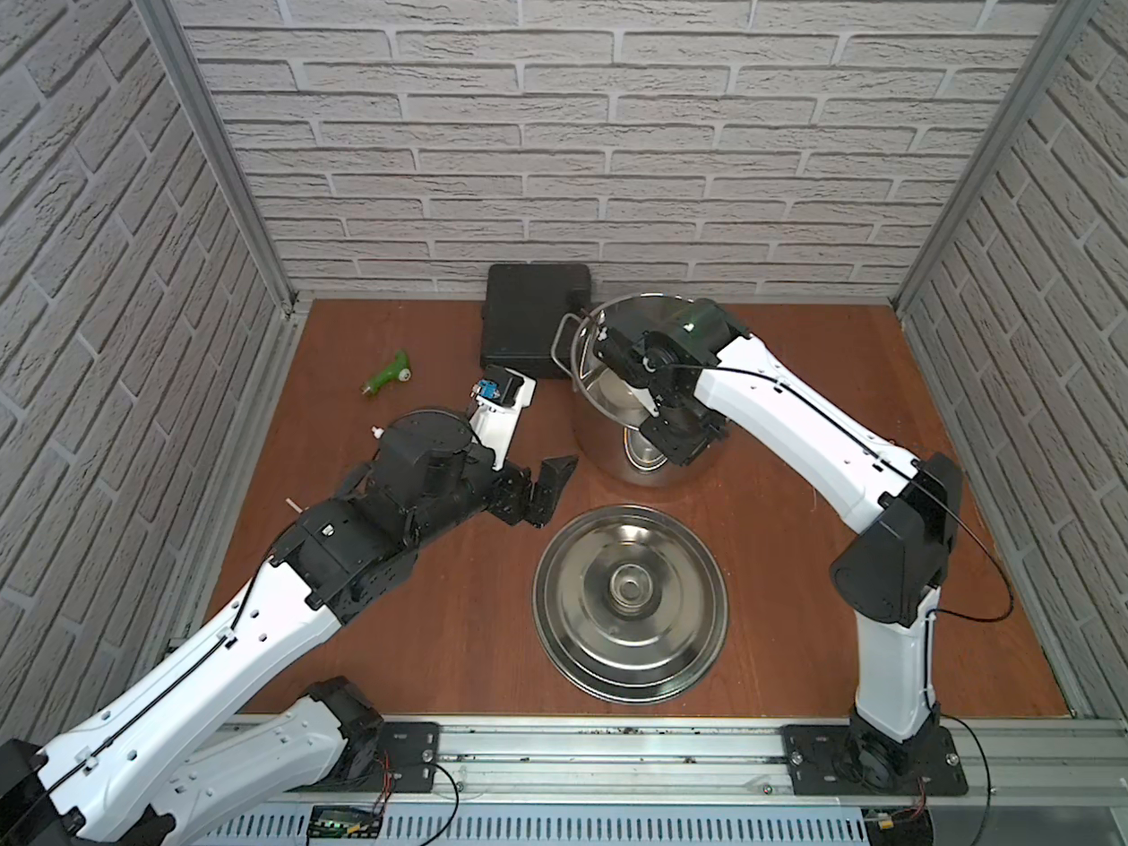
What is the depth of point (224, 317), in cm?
106.0
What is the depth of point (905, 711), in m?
0.62
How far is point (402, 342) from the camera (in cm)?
115.0
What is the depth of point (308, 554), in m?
0.49
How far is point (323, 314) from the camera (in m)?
1.22
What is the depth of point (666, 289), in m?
1.25
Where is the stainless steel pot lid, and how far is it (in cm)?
(632, 600), 85.8 cm
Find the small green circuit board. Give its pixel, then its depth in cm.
(321, 820), 73.7 cm
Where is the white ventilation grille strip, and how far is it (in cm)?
(254, 827), 71.6 cm
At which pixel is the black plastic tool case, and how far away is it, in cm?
(524, 303), 116.0 cm
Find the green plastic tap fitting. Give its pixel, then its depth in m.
(398, 368), 1.093 m
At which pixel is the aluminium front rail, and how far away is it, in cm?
(524, 763), 76.6 cm
